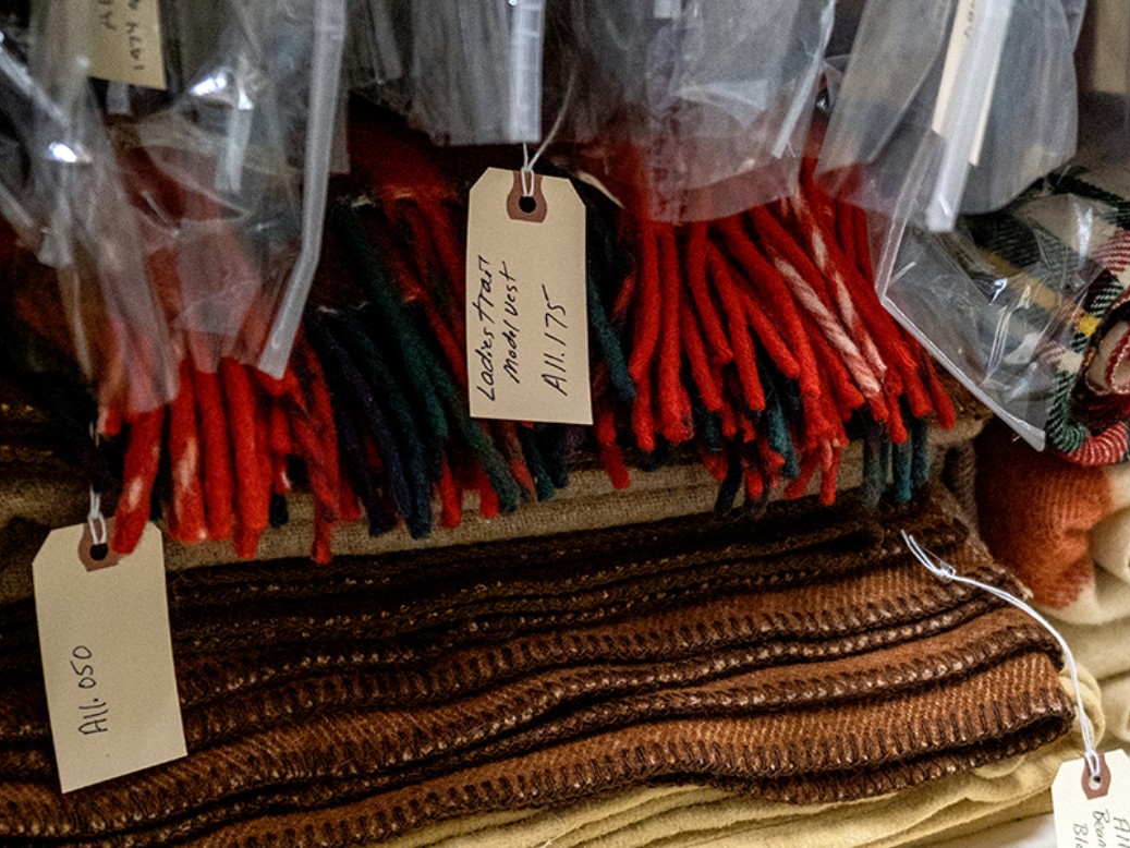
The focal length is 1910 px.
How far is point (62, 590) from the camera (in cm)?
79.4
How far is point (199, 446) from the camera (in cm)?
77.2
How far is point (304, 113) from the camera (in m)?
0.761
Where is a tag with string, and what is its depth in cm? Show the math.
Position in the image: (106, 653)
Opposite edges: (92, 491), (117, 776)
Size in pixels = sqrt((117 - 92)^2 + (776 - 491)^2) = 286 px
Actual size ≈ 12.1 cm
Distance from the camera = focal length * actual size / size in pixels = 1910 * 12.1 / 286 = 80.8 cm
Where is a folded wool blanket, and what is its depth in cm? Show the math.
Position in the image: (656, 375)
Opposite edges: (106, 419), (909, 339)
Size in pixels = sqrt((909 - 106)^2 + (419 - 339)^2) = 807 px
Actual size ≈ 35.3 cm
Distance from the camera = focal length * actual size / size in pixels = 1910 * 35.3 / 807 = 83.5 cm
